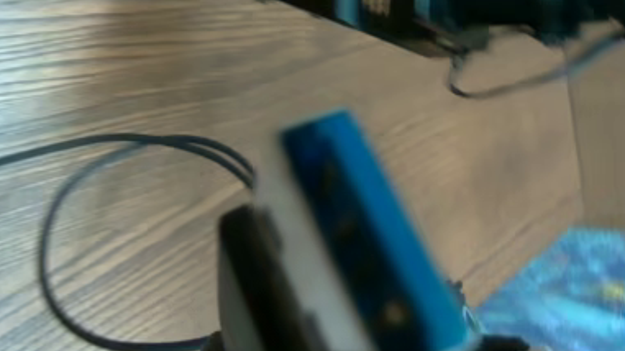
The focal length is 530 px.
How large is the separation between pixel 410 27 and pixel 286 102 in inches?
10.92

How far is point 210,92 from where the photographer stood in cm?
43.2

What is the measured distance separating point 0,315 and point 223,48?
10.30 inches

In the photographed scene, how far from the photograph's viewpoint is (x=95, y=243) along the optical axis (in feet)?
1.20

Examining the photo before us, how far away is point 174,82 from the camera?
0.41 metres

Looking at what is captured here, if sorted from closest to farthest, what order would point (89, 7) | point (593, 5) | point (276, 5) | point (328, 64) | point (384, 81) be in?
point (593, 5) → point (89, 7) → point (276, 5) → point (328, 64) → point (384, 81)

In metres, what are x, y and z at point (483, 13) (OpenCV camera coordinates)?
(0.066, -0.063, 0.216)

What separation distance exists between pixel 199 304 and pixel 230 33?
0.743 feet

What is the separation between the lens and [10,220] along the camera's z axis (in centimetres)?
32.7

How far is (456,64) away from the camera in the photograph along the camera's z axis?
67.5 centimetres

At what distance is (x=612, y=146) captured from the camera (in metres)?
0.89

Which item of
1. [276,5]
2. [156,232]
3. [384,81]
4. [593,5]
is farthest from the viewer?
[384,81]

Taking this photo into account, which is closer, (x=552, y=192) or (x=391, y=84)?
(x=391, y=84)

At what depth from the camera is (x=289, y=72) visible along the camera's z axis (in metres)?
0.49

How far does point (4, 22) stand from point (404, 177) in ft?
1.40

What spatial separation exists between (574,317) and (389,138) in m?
0.67

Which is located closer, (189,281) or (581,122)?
(189,281)

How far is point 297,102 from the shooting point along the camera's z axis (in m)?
0.50

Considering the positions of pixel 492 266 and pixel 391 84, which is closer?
pixel 391 84

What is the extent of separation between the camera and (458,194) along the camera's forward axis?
683 mm

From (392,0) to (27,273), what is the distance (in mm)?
286

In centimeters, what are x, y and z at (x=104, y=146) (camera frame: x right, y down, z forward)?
(-15.0, -2.1, 37.0)

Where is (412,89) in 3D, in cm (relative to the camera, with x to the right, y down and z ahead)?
(11.1, -9.8, 61.9)
